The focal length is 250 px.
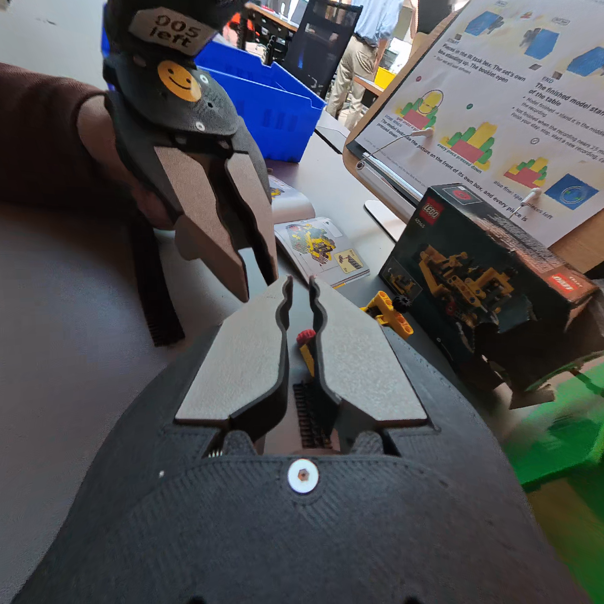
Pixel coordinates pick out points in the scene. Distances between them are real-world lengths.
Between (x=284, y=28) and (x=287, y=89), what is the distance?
3701mm

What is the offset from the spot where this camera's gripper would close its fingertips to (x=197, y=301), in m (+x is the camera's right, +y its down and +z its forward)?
(-0.089, 0.013, 0.064)

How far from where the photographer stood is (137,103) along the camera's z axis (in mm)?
139

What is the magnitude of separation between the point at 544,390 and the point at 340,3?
1.850 metres

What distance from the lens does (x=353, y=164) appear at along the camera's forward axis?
38.7cm

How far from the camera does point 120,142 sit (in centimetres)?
13.6

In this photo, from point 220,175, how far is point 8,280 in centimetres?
16.6

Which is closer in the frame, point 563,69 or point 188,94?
point 188,94

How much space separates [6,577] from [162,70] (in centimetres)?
25.9

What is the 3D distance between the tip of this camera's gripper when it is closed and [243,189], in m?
0.081

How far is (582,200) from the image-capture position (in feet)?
0.794

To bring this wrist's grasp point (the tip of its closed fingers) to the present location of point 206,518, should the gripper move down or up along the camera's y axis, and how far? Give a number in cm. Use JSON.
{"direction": "down", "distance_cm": 5.2}

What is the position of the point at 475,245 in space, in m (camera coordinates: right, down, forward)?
(0.145, -0.047, 0.212)

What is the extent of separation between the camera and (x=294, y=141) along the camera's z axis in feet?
1.455

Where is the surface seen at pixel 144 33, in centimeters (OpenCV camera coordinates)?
(-8.8, -15.0, 14.2)

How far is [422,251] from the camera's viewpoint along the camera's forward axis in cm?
26.0

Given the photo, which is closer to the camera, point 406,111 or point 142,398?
point 142,398

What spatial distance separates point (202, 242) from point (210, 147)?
7.5 cm

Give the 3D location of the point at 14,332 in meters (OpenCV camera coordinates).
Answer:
(-0.180, 0.019, 0.159)

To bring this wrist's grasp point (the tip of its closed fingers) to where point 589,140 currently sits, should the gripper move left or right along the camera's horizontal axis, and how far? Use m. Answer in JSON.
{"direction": "right", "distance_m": 0.276}

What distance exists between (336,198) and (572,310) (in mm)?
349

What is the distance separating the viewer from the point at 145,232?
24.7cm

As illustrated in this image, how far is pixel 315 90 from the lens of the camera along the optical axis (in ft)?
4.485

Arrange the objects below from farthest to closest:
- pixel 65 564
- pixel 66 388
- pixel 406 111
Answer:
pixel 406 111 → pixel 66 388 → pixel 65 564

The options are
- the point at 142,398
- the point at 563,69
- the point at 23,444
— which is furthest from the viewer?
the point at 563,69

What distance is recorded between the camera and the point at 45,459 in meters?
0.128
